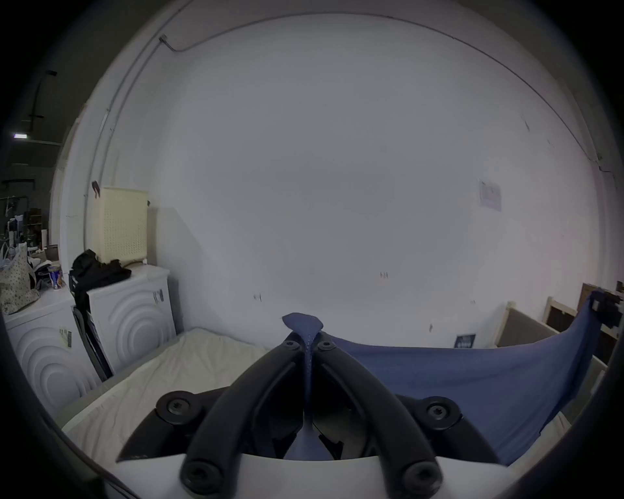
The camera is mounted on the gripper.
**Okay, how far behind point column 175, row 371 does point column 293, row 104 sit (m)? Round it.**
About 0.28 metres.

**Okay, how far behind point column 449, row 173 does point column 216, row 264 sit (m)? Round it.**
About 0.23 metres.

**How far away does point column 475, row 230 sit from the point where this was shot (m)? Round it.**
About 0.75 metres.

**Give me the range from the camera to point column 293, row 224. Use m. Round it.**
About 0.89 metres.

